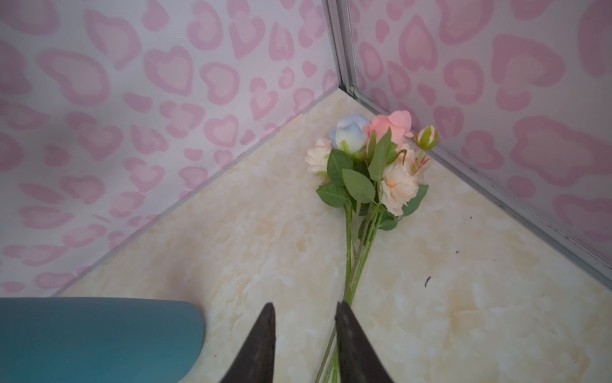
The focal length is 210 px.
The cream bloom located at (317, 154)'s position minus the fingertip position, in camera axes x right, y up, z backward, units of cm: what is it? (2.3, 10.6, -24.9)
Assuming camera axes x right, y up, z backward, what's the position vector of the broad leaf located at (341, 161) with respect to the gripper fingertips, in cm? (5.7, 9.3, -22.8)
